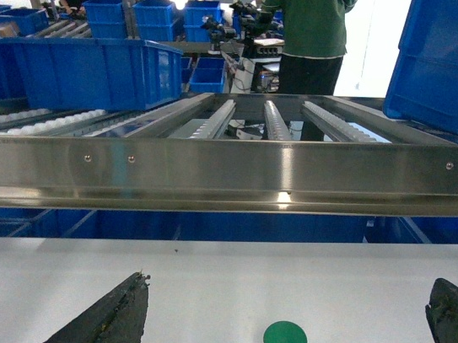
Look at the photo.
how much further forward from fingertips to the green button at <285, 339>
That'd be 4.8 in.
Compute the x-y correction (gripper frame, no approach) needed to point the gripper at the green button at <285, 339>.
Move 0.5 in to the right and 7.0 in down.
